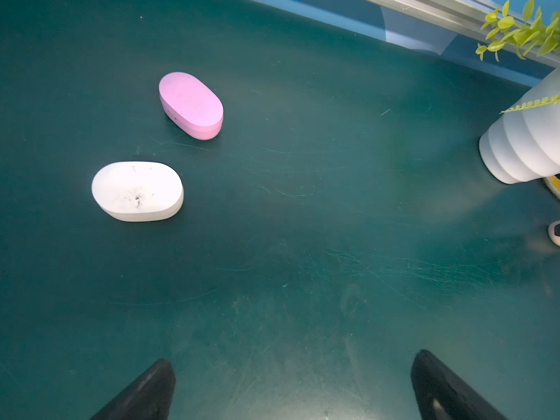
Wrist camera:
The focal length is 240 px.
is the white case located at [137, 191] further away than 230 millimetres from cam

No

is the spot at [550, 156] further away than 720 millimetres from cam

No

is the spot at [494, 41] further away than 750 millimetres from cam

No

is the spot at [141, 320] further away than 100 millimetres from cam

Yes

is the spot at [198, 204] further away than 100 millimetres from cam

Yes

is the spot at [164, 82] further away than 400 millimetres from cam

No

